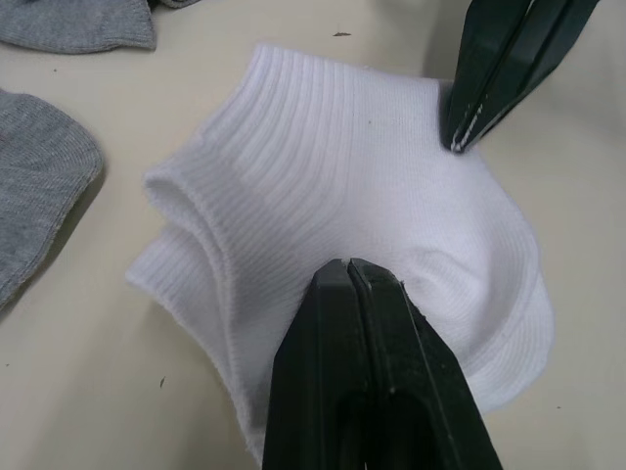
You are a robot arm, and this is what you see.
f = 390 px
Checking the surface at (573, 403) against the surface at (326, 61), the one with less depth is the surface at (573, 403).
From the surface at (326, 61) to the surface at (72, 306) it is 0.107m.
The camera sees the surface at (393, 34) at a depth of 0.162m.
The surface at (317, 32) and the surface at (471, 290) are 0.122m apart.
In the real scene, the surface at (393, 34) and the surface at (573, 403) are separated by 0.145m, point to point.
